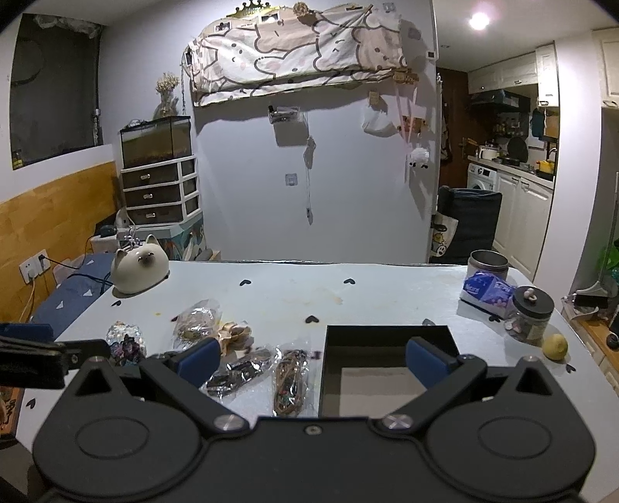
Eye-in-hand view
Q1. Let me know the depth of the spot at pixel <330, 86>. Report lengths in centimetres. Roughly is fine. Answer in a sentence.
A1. The spot at pixel <330, 86> has a depth from the camera of 109cm.

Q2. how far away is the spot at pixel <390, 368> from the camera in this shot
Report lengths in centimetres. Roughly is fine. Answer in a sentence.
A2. The depth of the spot at pixel <390, 368> is 45cm.

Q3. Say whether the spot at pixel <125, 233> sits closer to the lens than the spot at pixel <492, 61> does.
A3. Yes

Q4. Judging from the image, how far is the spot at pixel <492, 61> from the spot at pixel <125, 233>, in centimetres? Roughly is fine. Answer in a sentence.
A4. Taking depth into account, the spot at pixel <492, 61> and the spot at pixel <125, 233> are 333cm apart.

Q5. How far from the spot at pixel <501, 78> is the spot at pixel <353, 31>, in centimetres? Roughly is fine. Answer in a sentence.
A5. Taking depth into account, the spot at pixel <353, 31> and the spot at pixel <501, 78> are 208cm apart.

